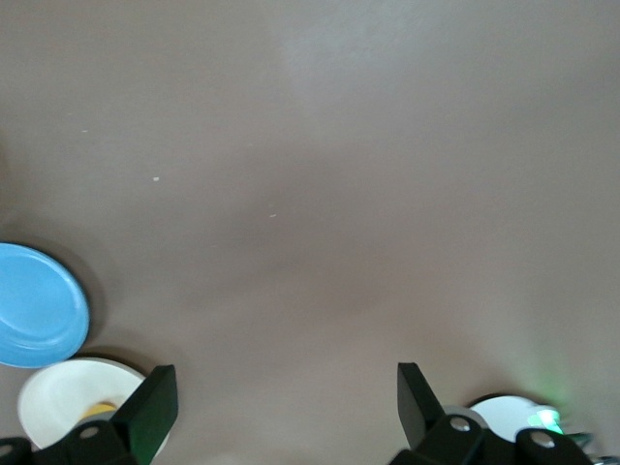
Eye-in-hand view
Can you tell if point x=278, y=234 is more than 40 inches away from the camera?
nope
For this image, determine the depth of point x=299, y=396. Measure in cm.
About 62.0 centimeters.
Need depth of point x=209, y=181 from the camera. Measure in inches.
Around 19.4 inches.
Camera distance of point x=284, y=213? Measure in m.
0.510 meters.
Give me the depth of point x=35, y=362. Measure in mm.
Somewhere near 549 millimeters.
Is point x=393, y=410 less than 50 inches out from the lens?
yep
